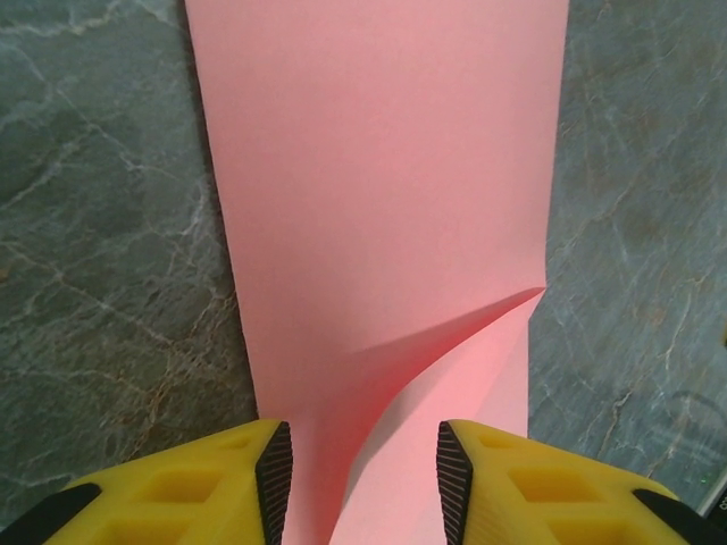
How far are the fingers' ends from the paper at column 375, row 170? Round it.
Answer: 6 centimeters from the fingertips.
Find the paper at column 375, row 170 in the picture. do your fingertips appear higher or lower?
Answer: The fingertips are lower in the picture.
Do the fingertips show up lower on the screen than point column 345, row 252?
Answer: Yes.
